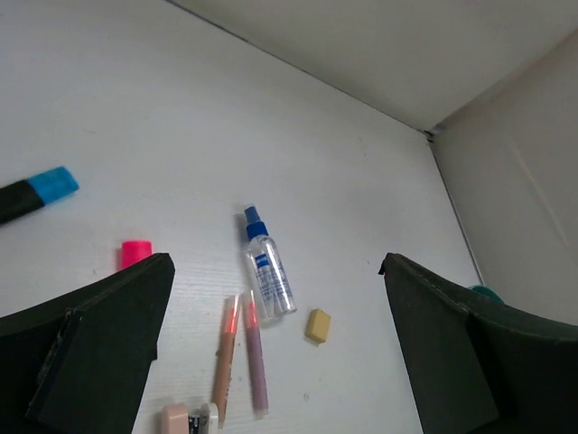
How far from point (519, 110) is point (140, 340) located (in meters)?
0.905

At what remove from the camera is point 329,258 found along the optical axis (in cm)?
47.6

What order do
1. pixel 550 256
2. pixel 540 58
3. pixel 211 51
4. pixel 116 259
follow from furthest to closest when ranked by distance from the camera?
pixel 540 58
pixel 550 256
pixel 211 51
pixel 116 259

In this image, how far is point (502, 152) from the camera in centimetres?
79.0

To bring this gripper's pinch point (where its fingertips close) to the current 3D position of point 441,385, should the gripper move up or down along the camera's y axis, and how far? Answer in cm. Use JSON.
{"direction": "down", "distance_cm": 2.8}

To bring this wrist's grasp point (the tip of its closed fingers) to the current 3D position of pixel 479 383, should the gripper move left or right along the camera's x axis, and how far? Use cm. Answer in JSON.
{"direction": "right", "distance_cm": 4.6}

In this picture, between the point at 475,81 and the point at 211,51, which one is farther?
the point at 475,81

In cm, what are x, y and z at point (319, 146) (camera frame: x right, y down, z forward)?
(4.5, -12.3, 57.9)

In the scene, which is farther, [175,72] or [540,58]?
[540,58]

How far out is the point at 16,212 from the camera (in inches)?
10.88

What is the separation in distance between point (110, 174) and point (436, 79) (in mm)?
670

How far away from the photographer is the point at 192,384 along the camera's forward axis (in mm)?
307

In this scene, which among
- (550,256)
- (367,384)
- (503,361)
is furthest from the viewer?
(550,256)

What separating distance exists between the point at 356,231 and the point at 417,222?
0.184 metres

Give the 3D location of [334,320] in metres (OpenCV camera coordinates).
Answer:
(0.053, 0.121, 0.434)

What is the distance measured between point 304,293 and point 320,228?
105mm

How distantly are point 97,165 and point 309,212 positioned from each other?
0.264 metres

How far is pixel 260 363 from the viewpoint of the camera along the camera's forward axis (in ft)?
1.130

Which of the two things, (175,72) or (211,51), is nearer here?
(175,72)

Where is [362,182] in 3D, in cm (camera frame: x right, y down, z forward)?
(12.2, -6.8, 60.8)

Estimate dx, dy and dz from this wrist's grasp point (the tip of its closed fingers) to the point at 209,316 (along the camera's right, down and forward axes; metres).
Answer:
(-0.074, 0.075, 0.194)

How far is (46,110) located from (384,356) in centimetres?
46.9

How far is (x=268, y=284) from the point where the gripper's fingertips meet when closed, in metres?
0.229

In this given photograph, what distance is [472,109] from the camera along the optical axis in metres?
0.855

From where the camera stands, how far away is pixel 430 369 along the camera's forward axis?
0.103m

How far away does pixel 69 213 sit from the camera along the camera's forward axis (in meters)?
0.308

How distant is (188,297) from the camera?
339 millimetres
